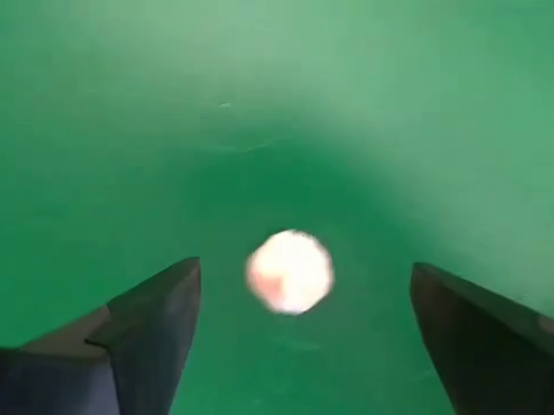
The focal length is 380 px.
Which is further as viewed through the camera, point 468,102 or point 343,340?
point 343,340

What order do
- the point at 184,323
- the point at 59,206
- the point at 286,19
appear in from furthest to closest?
1. the point at 59,206
2. the point at 286,19
3. the point at 184,323

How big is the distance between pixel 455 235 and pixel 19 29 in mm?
212

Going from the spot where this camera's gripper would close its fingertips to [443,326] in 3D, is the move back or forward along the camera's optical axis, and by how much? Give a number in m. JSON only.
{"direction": "back", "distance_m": 0.020}

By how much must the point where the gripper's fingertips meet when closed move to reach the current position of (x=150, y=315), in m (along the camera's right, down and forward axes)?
(-0.034, 0.001, -0.038)

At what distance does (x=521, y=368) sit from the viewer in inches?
2.60

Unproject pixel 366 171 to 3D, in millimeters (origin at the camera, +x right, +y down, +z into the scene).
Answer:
(40, -16, 168)

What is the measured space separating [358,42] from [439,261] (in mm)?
105

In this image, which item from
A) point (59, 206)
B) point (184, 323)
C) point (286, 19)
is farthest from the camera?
point (59, 206)

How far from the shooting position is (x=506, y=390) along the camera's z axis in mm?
69

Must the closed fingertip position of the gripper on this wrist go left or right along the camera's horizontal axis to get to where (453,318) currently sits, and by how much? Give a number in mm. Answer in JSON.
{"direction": "right", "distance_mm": 30}

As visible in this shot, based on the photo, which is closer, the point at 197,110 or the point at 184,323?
the point at 184,323

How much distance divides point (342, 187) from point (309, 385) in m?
0.10

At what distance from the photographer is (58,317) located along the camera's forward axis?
0.615ft

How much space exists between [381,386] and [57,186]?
0.19 metres

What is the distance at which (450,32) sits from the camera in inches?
6.07

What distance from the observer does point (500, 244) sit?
17.4 centimetres

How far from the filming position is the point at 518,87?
6.23 inches

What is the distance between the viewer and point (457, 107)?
16.1 cm

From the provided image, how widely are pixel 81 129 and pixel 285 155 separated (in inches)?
3.62

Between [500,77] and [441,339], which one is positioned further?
[500,77]

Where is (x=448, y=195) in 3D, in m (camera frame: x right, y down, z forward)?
(0.077, -0.005, 0.169)

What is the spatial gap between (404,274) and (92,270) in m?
0.15

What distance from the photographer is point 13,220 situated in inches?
6.96

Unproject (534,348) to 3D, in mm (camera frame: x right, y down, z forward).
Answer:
(44, 24, 63)

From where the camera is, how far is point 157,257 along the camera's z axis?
7.06 inches

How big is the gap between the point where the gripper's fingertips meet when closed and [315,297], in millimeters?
60
